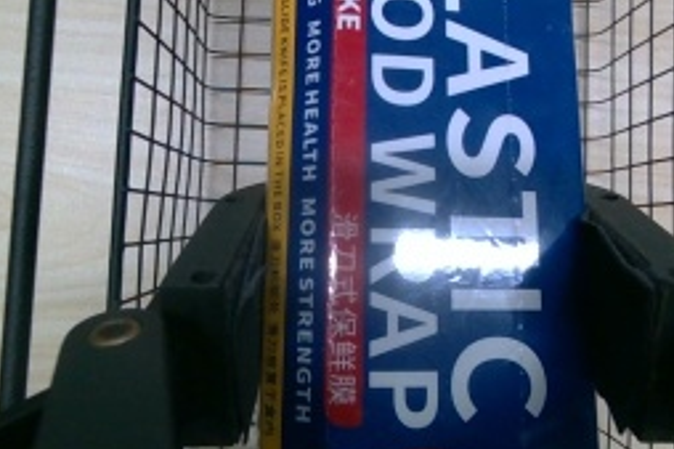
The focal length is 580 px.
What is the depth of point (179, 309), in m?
0.065
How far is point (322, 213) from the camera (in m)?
0.074
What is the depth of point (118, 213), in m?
0.133
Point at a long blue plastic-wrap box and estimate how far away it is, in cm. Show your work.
Position in the image: (436, 189)
Endpoints: (290, 188), (582, 188)
Size in the image = 582 − 290 = 292 px
Actual size ≈ 4.0 cm
Distance = focal length × actual size ÷ size in the image = 580 × 4.0 ÷ 292 = 7.9 cm
